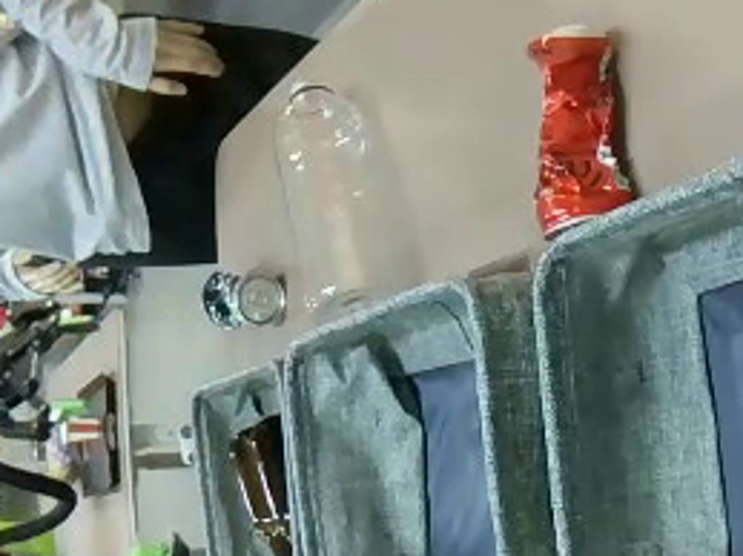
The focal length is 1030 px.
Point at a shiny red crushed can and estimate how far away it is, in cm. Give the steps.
Position in the image: (580, 167)
Endpoints: (542, 134), (619, 122)
Span in the image = √((619 - 542)² + (134 - 122)²) = 78 px
Actual span ≈ 4.6 cm
Depth = focal length · actual span / span in the image = 1030 · 4.6 / 78 = 60.7 cm
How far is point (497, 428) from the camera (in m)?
0.545
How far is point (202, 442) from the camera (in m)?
1.085
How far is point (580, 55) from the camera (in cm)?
59.5
